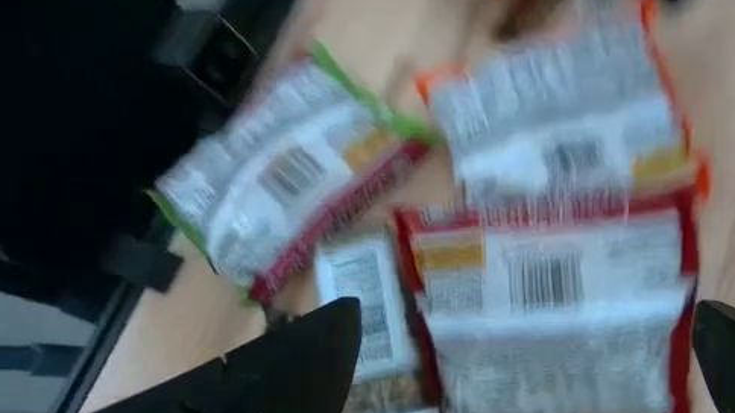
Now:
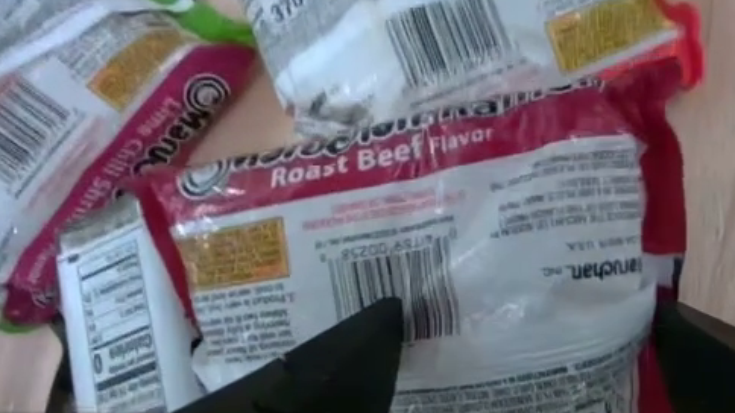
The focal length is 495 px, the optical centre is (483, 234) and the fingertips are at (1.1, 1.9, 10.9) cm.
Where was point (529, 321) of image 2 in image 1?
[620, 300]
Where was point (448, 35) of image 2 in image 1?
[576, 156]
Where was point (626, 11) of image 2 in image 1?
[671, 155]
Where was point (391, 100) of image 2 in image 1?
[539, 186]
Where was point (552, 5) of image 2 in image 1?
[631, 147]
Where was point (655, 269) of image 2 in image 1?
[686, 283]
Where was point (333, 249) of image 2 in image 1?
[512, 258]
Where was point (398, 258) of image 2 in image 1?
[549, 264]
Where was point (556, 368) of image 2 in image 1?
[633, 324]
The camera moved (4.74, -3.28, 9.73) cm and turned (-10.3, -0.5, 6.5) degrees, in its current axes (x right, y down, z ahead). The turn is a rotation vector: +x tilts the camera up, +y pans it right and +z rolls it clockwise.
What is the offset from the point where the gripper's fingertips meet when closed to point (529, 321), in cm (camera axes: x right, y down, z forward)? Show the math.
Match in image 1: (620, 300)
Lens distortion: small
Without the rotation = (620, 300) rotated by (10.3, 0.5, -6.5) degrees = (626, 195)
Parallax in y = 195 − 321 = -126 px
Pixels from centre = 195 − 234 = -39 px
Depth = (focal length × move down − pixels from centre × move ahead) / parallax = (495 × (-3.28) − (-39) × 9.73) / (-126) = (-1623.6 − (-379.47)) / (-126) = -1244.13 / (-126) = 9.9 cm
Right of the camera = (x − centre x) × depth / focal length = (529 − 483) × 9.9 / 495 = 0.9 cm
Down from the camera = (y − centre y) × depth / focal length = (321 − 234) × 9.9 / 495 = 1.7 cm
Offset = (right, down, depth) − fingertips = (0.9, 1.7, 9.9) − (1.1, 1.9, 10.9) = (-0.2, -0.2, -1.0) cm
Would the fingertips close on that exact spot? yes
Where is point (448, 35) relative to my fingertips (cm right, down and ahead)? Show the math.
Match in image 1: (576, 156)
Lens distortion: small
Without the rotation = (576, 156) rotated by (10.3, 0.5, -6.5) degrees = (570, 50)
Parallax in x = 570 − 448 = 122 px
Pixels from centre = 570 − 483 = 87 px
Depth = (focal length × move right − pixels from centre × move ahead) / parallax = (495 × 4.74 − 87 × 9.73) / 122 = (2346.3 − 846.51) / 122 = 1499.79 / 122 = 12.3 cm
Right of the camera = (x − centre x) × depth / focal length = (448 − 483) × 12.3 / 495 = -0.9 cm
Down from the camera = (y − centre y) × depth / focal length = (35 − 234) × 12.3 / 495 = -4.9 cm
Offset = (right, down, depth) − fingertips = (-0.9, -4.9, 12.3) − (1.1, 1.9, 10.9) = (-2.0, -6.8, 1.4) cm
Would the fingertips close on that exact spot? no
